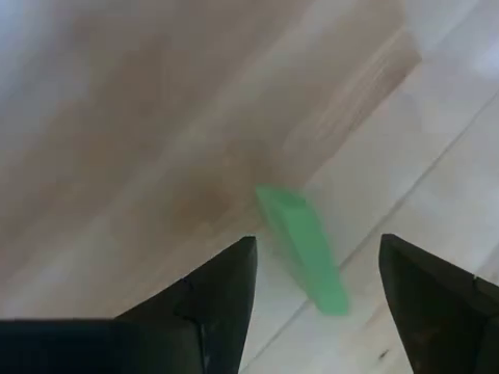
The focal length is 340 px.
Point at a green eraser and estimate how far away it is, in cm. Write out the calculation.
Location: (290, 213)
Endpoints: (286, 257), (326, 238)
Apparent size = sqrt((326 - 286)^2 + (257 - 238)^2) = 44 px
Real size ≈ 1.8 cm
Distance from the camera = focal length * real size / apparent size = 340 * 1.8 / 44 = 13.9 cm
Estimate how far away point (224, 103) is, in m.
0.10
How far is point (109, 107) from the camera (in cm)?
8.9
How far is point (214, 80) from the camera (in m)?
0.10
